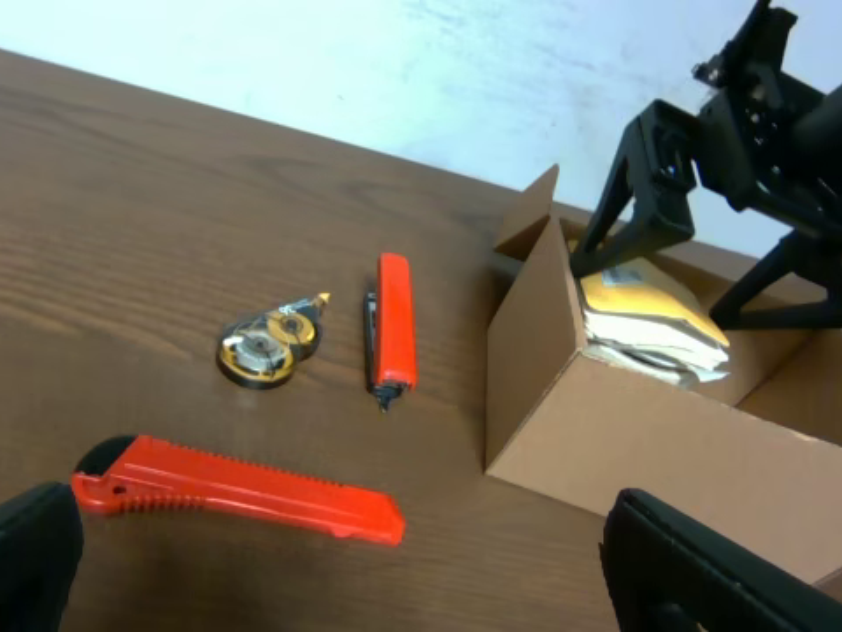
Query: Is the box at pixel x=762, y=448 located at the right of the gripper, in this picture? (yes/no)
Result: yes
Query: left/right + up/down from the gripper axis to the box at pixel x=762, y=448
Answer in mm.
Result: right 187 mm, down 89 mm
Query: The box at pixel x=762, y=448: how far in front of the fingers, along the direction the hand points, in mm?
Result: roughly 128 mm
